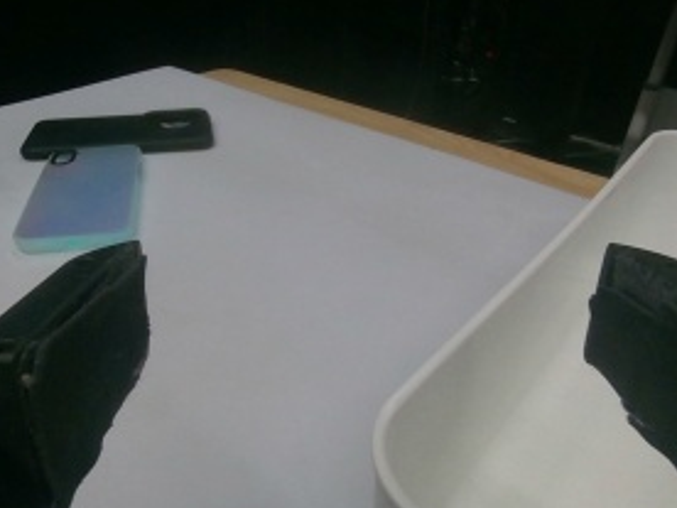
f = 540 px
Prompt: Can you tell how far the long white bin located at (x=533, y=391) is from the camera in inches? No need to be exact.
Response: Approximately 10 in.

Prompt: Can you measure the shiny iridescent phone case located at (x=87, y=195) to the long white bin located at (x=533, y=391) in inches? No need to be exact.
Response: Approximately 13 in.

Prompt: From this vantage point, how far off is the black phone case located at (x=114, y=133) in inches? No need to be exact.
Response: Approximately 18 in.

Prompt: Distance of the black phone case located at (x=114, y=133) relative to point (x=425, y=11) in inches? No need to be exact.
Response: Approximately 47 in.

Prompt: Give the depth of the shiny iridescent phone case located at (x=87, y=195) relative to the camera. I need it in inches. No need to be exact.
Response: Approximately 15 in.

Prompt: Based on this photo, what's the distance between point (x=673, y=11) and point (x=572, y=413) in inches? No need to be exact.
Response: Approximately 61 in.

Prompt: If I drew a straight line from point (x=663, y=111) to point (x=38, y=428), how long would it be in inches? No need to be exact.
Response: Approximately 70 in.

Prompt: Please report the distance between the lens and point (x=673, y=11). I need it in inches. No need to be exact.
Response: Approximately 55 in.

